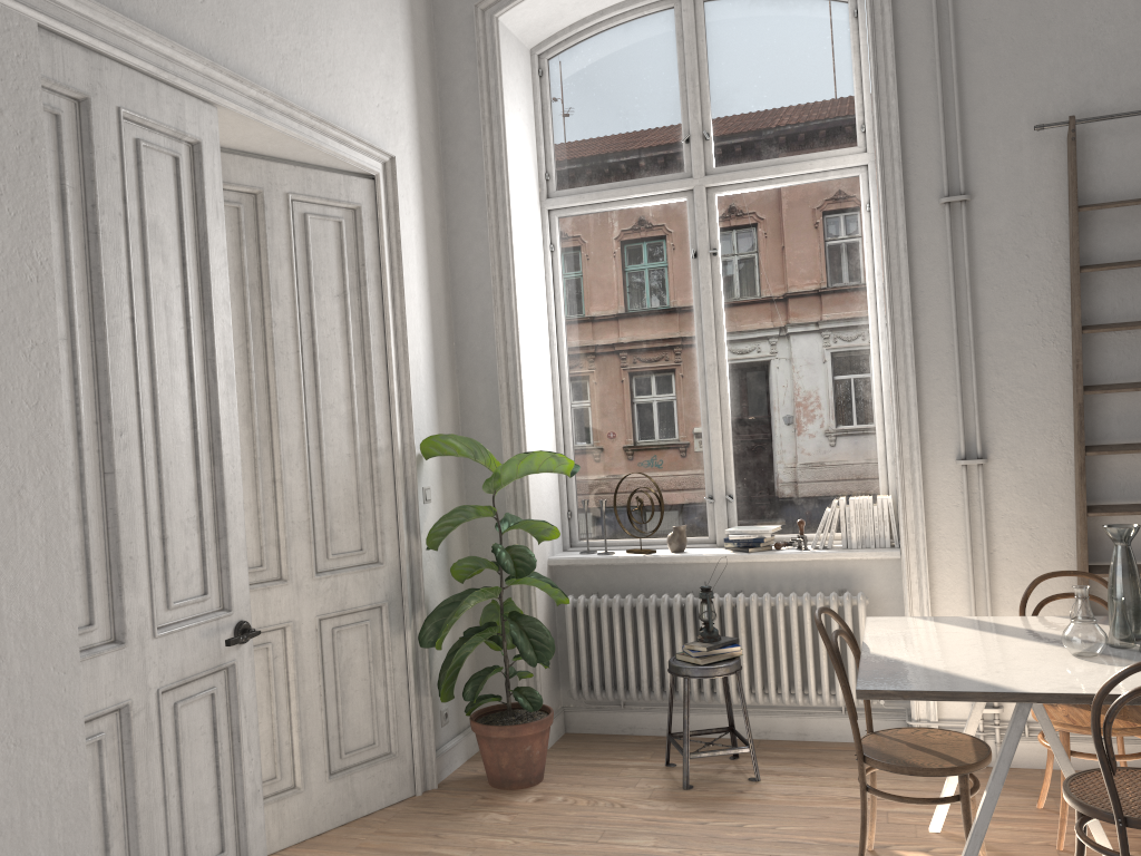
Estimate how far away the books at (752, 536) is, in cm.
502.5
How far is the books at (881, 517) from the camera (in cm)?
487.0
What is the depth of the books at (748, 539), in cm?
503.7
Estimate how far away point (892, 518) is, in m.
4.81
